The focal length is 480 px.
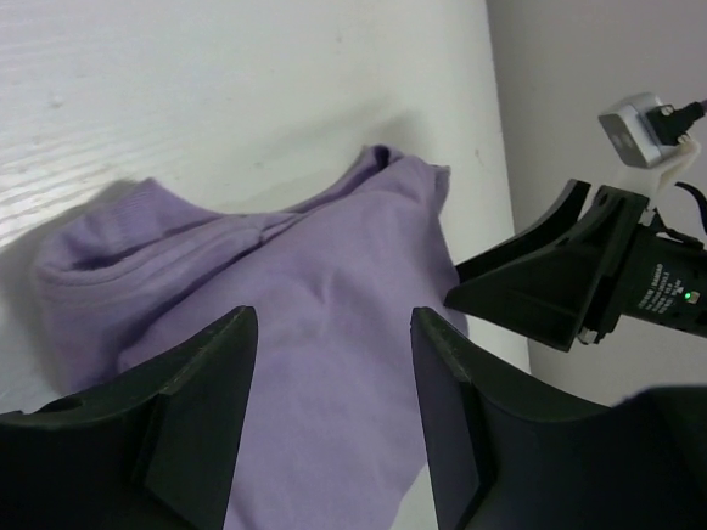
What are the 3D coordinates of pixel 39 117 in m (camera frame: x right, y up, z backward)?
(-0.095, 0.045, -0.141)

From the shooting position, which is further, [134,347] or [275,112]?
[275,112]

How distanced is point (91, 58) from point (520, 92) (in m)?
0.575

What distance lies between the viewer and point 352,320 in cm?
25.2

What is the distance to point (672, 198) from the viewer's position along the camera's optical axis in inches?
22.79

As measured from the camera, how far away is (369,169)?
303 mm

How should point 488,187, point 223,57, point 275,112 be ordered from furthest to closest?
point 488,187 → point 275,112 → point 223,57

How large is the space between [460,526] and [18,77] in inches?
6.41

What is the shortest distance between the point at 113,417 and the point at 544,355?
79.9 centimetres

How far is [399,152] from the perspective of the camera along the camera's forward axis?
1.074ft

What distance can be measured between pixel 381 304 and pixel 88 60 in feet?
0.591

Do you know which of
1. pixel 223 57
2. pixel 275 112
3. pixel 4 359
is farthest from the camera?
pixel 275 112

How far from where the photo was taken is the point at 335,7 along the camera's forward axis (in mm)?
267

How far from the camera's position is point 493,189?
56.6cm

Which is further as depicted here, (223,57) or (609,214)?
(609,214)

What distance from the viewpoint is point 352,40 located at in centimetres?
28.4

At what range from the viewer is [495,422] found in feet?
0.202

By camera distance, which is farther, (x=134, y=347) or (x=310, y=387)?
(x=310, y=387)

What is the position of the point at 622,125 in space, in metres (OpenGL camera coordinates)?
(0.161, 0.083, -0.282)

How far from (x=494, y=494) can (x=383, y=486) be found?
0.246 m

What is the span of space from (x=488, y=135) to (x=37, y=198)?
496mm

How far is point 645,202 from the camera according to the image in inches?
10.41

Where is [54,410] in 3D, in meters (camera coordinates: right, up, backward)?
(-0.045, -0.022, -0.071)
